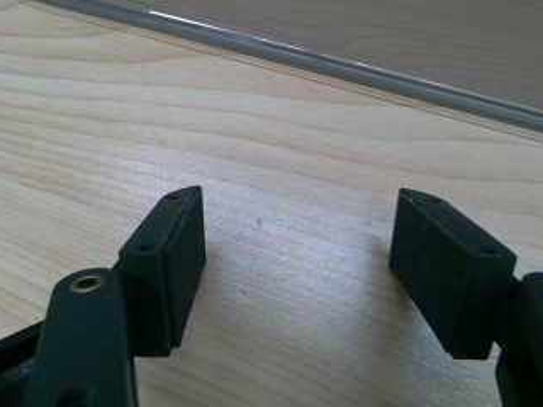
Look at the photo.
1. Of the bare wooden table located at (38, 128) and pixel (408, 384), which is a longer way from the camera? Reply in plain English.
The bare wooden table located at (38, 128), I'd say.
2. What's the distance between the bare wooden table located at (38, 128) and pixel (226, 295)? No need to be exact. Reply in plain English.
It's about 9cm.
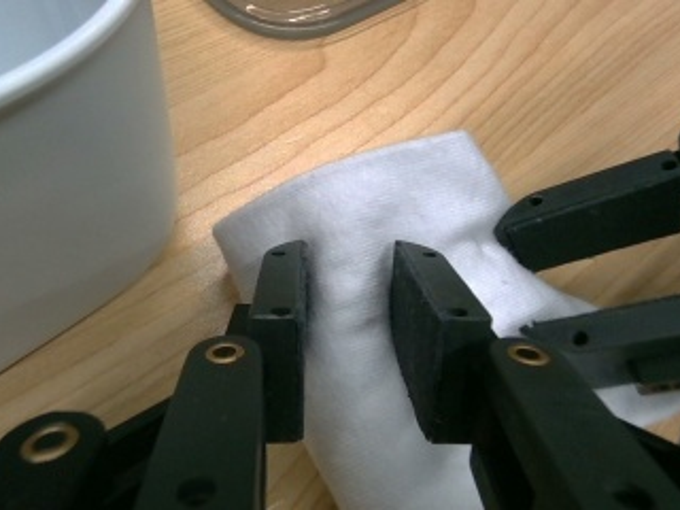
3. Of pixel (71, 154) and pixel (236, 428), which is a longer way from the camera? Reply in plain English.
Pixel (71, 154), I'd say.
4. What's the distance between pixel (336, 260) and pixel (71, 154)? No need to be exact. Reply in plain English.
It's about 8cm.
